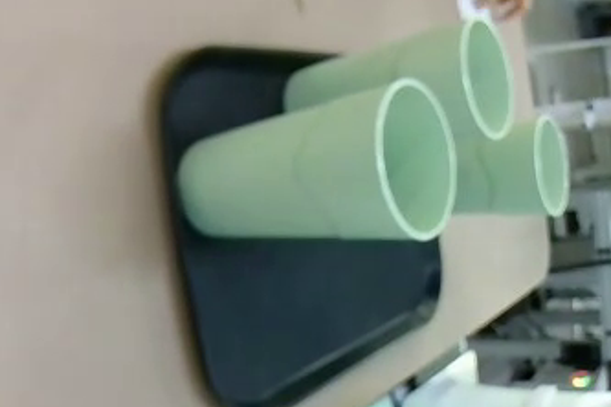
How wide must the gripper open to fit around the cup at (355, 167)? The cup at (355, 167) is roughly 7.2cm across.
Estimate depth: the cup at (355, 167). Looking through the camera, the cup at (355, 167) is about 32.7cm away.
Measure longest side of the cup at (355, 167). In the real world, the longest dimension of the cup at (355, 167) is about 17.1cm.
